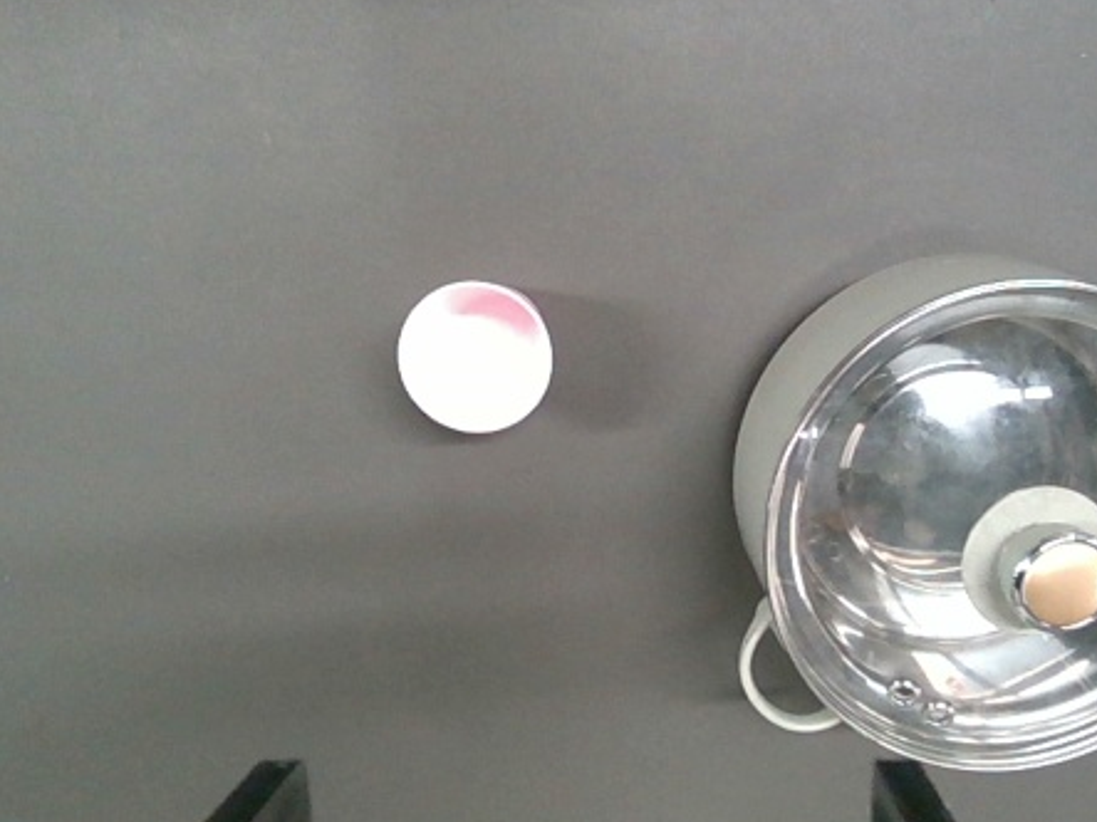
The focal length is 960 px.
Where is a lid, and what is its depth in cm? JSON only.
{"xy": [1016, 508], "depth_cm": 41.4}
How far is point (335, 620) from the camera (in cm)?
60.3
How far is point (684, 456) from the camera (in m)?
0.581
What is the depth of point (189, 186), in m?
0.535
